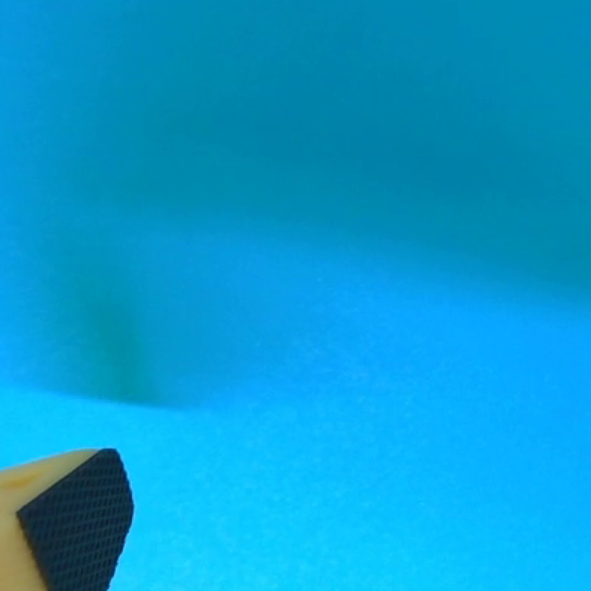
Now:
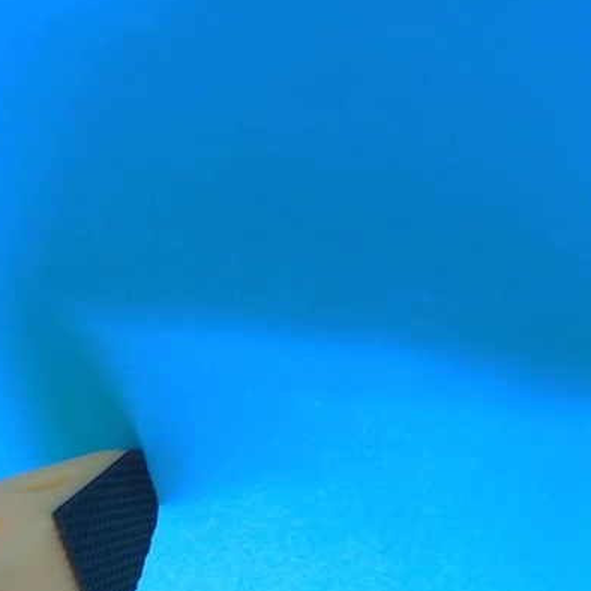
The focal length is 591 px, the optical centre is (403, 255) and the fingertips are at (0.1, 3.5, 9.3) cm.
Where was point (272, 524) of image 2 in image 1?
[268, 462]
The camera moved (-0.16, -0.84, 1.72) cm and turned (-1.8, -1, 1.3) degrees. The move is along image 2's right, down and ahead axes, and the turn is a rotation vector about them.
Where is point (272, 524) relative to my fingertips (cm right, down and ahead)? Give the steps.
Same point in image 1: (268, 462)
Lens distortion: small
With the camera's turn undone = (268, 462) rotated by (1.8, 1, -1.3) degrees = (285, 443)
Parallax in y = 443 - 524 = -81 px
Pixels from centre = 443 - 255 = 188 px
Depth = (focal length * move down - pixels from centre * move ahead) / parallax = (591 * (-0.84) - 188 * 1.72) / (-81) = (-496.44 - 323.36) / (-81) = -819.8 / (-81) = 10.1 cm
Right of the camera = (x - centre x) * depth / focal length = (272 - 403) * 10.1 / 591 = -2.2 cm
Down from the camera = (y - centre y) * depth / focal length = (524 - 255) * 10.1 / 591 = 4.6 cm
From the fingertips = (right, down, depth) - fingertips = (-2.2, 4.6, 10.1) - (0.1, 3.5, 9.3) = (-2.3, 1.1, 0.8) cm
Would closing now pinch that exact spot? maybe
